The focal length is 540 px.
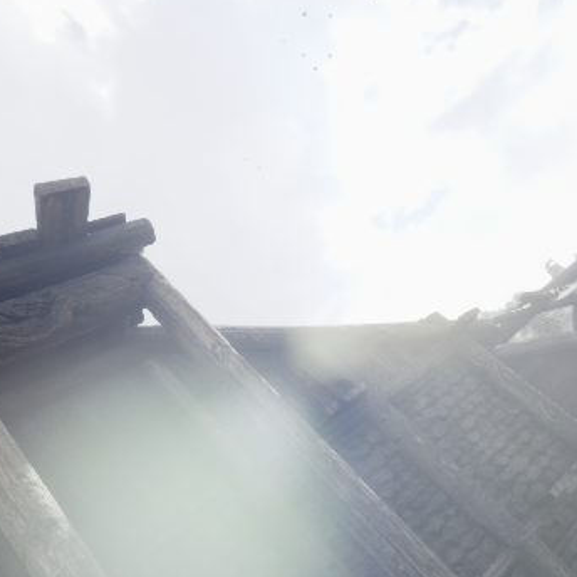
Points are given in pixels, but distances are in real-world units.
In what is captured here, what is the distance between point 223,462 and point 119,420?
1523 millimetres

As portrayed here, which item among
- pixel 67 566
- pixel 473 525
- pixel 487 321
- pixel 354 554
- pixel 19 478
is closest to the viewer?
pixel 67 566

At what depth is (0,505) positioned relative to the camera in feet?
13.0

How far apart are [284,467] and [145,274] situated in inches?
123

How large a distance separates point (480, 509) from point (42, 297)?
6143mm

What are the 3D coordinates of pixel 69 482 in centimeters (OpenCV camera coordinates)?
(-269, 241, 632)

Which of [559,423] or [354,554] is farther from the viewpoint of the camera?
[559,423]

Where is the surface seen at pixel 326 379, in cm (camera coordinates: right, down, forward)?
(60, 150, 835)

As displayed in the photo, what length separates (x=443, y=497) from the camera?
723 centimetres

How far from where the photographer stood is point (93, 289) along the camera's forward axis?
5675mm

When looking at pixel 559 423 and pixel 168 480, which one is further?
pixel 559 423

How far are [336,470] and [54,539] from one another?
2415 millimetres

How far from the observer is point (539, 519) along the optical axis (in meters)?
7.16

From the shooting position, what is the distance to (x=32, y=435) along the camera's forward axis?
6.66 m

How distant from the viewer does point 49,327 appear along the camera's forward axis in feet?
17.7

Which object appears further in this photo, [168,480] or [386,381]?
[386,381]

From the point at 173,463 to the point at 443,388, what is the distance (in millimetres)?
4576

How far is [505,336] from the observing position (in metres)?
13.4

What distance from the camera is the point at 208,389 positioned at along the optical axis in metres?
7.76

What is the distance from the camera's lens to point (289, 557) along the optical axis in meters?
6.21

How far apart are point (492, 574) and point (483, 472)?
158 centimetres

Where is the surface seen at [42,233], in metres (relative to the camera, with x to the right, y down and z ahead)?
(-2.41, -0.47, 5.49)

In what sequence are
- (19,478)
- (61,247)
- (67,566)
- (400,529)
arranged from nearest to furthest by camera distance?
(67,566)
(19,478)
(400,529)
(61,247)
